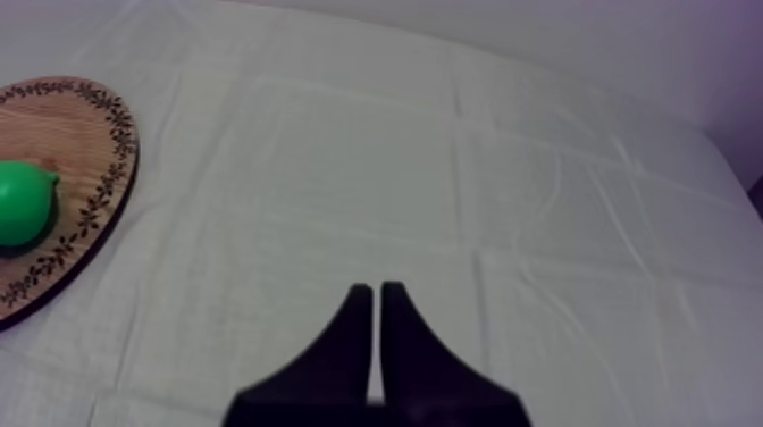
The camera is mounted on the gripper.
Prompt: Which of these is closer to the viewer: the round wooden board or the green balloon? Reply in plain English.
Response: Weighing the round wooden board against the green balloon for camera distance, the nearer is the green balloon.

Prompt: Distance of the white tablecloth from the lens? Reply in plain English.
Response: The distance between the camera and the white tablecloth comes out to 38.7 centimeters.

